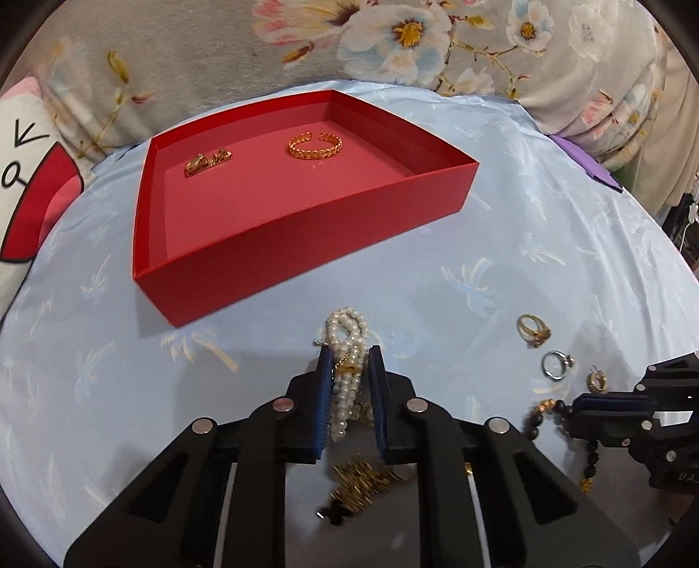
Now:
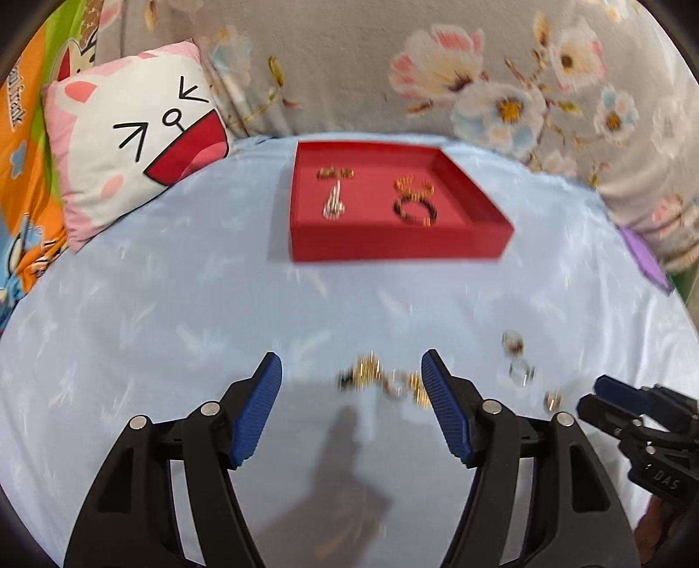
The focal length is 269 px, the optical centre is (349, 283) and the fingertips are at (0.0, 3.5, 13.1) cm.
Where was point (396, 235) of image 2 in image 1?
[309, 223]
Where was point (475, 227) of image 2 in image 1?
[418, 176]
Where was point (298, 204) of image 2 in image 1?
[159, 226]
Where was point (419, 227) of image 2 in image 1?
[341, 200]
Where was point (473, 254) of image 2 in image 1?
[430, 215]
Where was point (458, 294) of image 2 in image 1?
[436, 284]
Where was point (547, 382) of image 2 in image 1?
[582, 363]
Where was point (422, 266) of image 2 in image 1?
[364, 256]
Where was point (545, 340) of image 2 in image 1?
[558, 304]
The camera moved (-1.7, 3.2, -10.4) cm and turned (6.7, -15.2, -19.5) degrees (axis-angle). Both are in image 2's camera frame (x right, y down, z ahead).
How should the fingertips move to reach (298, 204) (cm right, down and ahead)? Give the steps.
Match in image 1: (159, 226)
Lens distortion: too large to triangulate
Depth by eye ~ 33.4 cm
Right of the camera ~ -6.6 cm
Down from the camera ~ -10.3 cm
Offset = (right, down, depth) - fingertips = (-6.6, -10.3, 33.4) - (0.0, 3.5, 13.1) = (-6.6, -13.8, 20.3) cm
Between the fingers? no
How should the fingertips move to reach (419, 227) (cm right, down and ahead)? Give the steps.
Match in image 1: (341, 200)
Lens distortion: too large to triangulate
Depth by eye ~ 24.2 cm
Right of the camera ~ 6.5 cm
Down from the camera ~ -5.2 cm
Offset = (right, down, depth) - fingertips = (6.5, -5.2, 24.2) - (0.0, 3.5, 13.1) = (6.5, -8.7, 11.1) cm
Between the fingers? no
